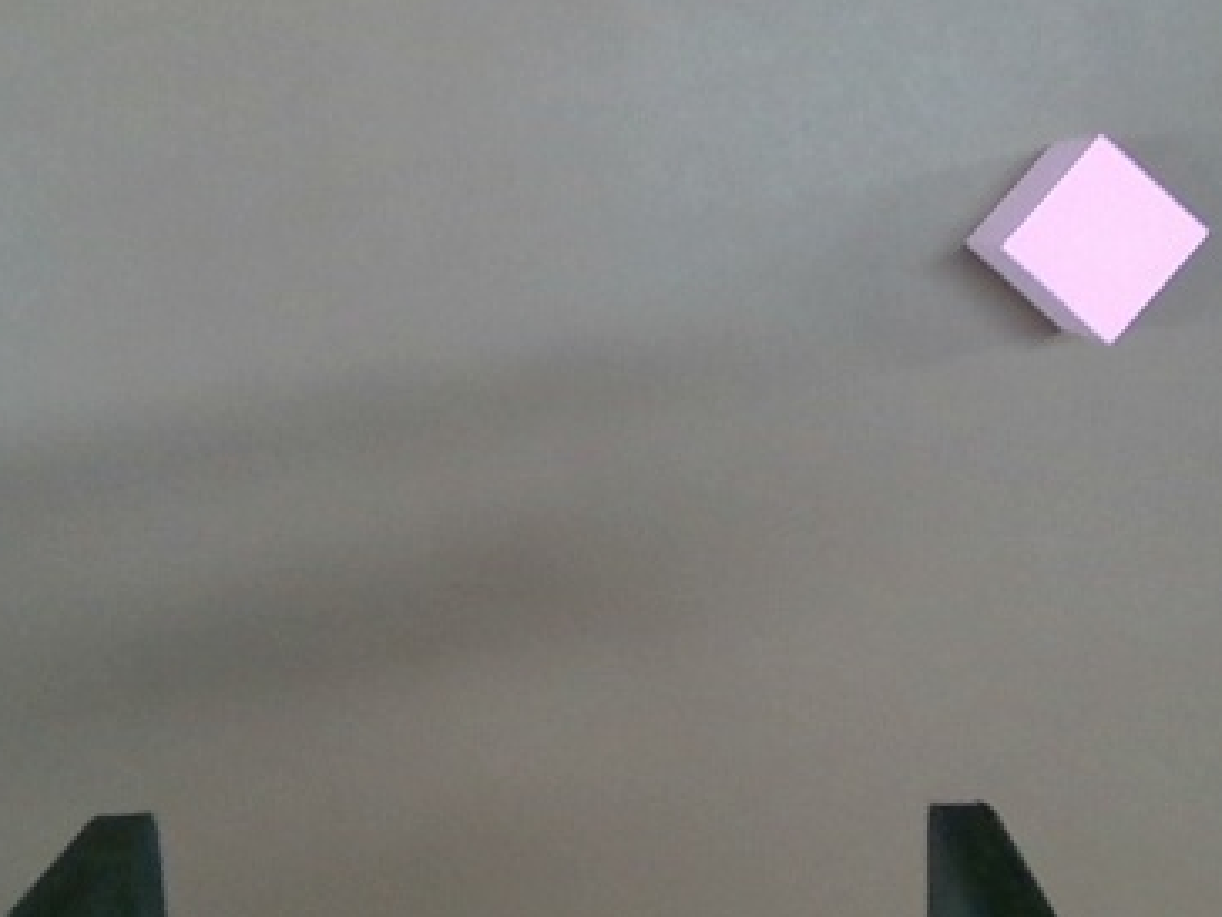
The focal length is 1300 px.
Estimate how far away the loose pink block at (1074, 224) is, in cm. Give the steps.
Real size ≈ 7.2 cm
Endpoints: (1021, 178), (1156, 295)
Size in pixels = √((1156 − 1021)² + (295 − 178)²) = 179 px
Depth = focal length × real size ÷ size in pixels = 1300 × 7.2 ÷ 179 = 52.3 cm
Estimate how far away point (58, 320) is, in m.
0.594
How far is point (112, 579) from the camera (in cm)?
60.8
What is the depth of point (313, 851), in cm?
62.0
